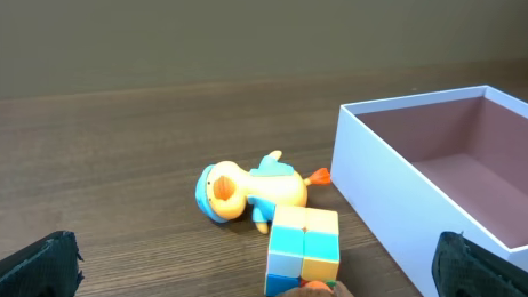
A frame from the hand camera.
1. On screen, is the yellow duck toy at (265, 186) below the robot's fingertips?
No.
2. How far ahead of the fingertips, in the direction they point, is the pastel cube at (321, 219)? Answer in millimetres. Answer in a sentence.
The approach depth from the fingertips to the pastel cube at (321, 219) is about 150 millimetres.
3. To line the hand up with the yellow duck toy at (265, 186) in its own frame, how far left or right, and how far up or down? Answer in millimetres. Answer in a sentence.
In the gripper's frame, pointing the fingers straight at the yellow duck toy at (265, 186) calls for a shift of 7 millimetres to the right and 125 millimetres down.
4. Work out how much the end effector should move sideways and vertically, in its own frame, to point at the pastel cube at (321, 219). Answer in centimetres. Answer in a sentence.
The sideways and vertical offset from the gripper's axis to the pastel cube at (321, 219) is 4.9 centimetres to the right and 12.2 centimetres down.
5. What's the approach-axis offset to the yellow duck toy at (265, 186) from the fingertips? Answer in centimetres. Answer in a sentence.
In the pointing direction, the distance still to close between the jaws and the yellow duck toy at (265, 186) is 19.6 centimetres.
